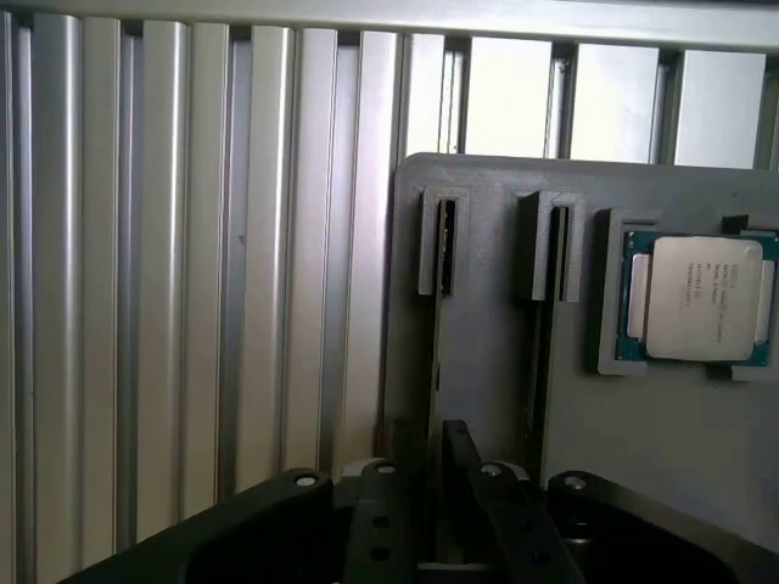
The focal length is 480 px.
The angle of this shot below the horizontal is 87°.
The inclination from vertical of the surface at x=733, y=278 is 89°.
